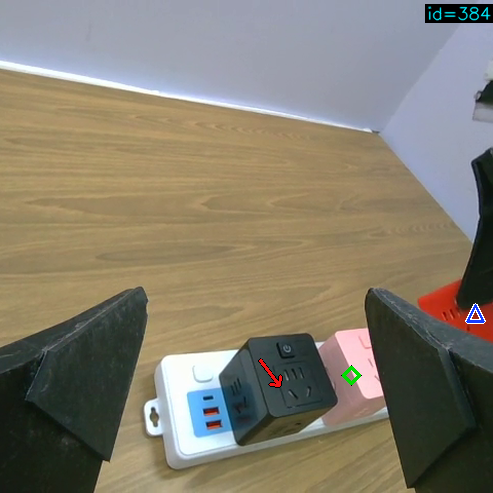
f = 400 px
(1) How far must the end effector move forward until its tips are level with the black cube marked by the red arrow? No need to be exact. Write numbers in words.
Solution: twenty-one millimetres
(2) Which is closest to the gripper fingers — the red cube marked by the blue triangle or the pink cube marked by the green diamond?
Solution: the pink cube
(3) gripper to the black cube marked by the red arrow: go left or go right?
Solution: right
